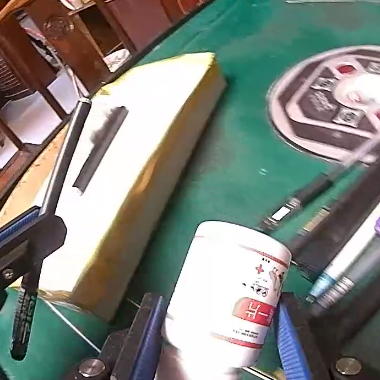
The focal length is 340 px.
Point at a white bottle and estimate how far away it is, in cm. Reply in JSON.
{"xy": [227, 283], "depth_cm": 10.0}
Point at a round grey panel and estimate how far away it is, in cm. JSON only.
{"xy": [364, 101], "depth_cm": 27.9}
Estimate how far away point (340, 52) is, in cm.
34.3
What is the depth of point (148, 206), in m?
0.26
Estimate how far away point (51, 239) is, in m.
0.15
